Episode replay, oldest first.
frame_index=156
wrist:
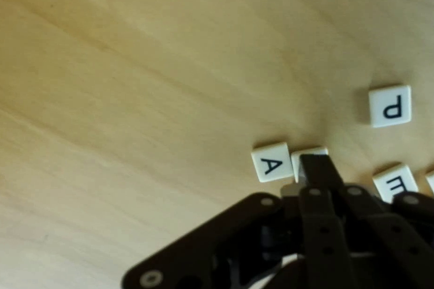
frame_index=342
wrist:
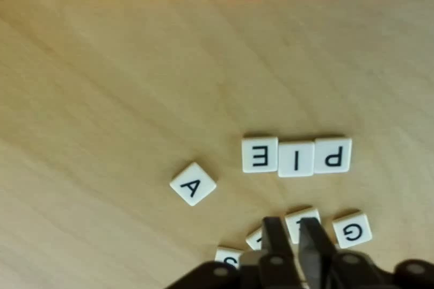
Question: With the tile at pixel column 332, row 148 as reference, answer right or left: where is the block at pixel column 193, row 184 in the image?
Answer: left

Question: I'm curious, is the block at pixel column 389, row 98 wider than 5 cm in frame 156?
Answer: no

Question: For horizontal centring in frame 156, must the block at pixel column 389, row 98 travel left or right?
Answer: left

